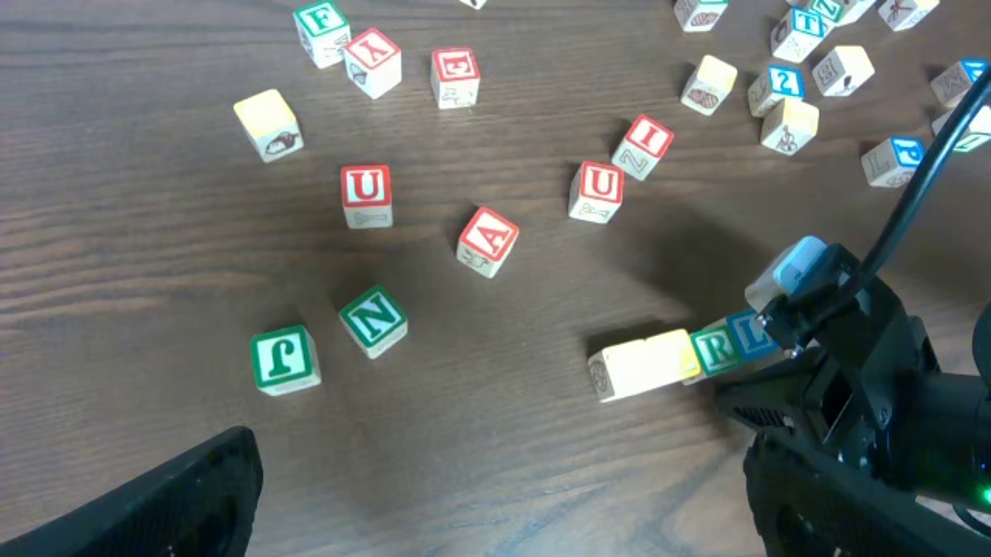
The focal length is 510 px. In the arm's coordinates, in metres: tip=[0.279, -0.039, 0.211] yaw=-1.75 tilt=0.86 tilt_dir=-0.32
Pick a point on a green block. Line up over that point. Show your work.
Green block: at (373, 316)
Spot straight below the gripper: (435, 477)
Error right in the picture ≈ -0.041 m
Error up in the picture ≈ 0.086 m
Picture right, in the arm's axes = (cos(yaw), sin(yaw)) = (cos(-1.75), sin(-1.75)) = (-0.178, -0.984)
Picture up, in the arm's axes = (-sin(yaw), cos(yaw)) = (0.984, -0.178)
Move = error right × picture right + error up × picture up = -0.041 × (-0.178, -0.984) + 0.086 × (0.984, -0.178) = (0.092, 0.025) m
Goal = tip + move = (0.279, -0.039) + (0.092, 0.025) = (0.371, -0.014) m
Distance to move = √(0.092² + 0.025²) = 0.095 m
Lined up already (within 0.02 m)? 0.095 ≥ 0.02, so no
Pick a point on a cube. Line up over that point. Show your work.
Cube: at (267, 116)
Spot straight below the gripper: (435, 477)
Error right in the picture ≈ -0.121 m
Error up in the picture ≈ 0.216 m
Picture right, in the arm's axes = (cos(yaw), sin(yaw)) = (cos(-1.75), sin(-1.75)) = (-0.178, -0.984)
Picture up, in the arm's axes = (-sin(yaw), cos(yaw)) = (0.984, -0.178)
Move = error right × picture right + error up × picture up = -0.121 × (-0.178, -0.984) + 0.216 × (0.984, -0.178) = (0.234, 0.081) m
Goal = tip + move = (0.279, -0.039) + (0.234, 0.081) = (0.513, 0.042) m
Distance to move = √(0.234² + 0.081²) = 0.248 m
Lined up already (within 0.02 m)? 0.248 ≥ 0.02, so no
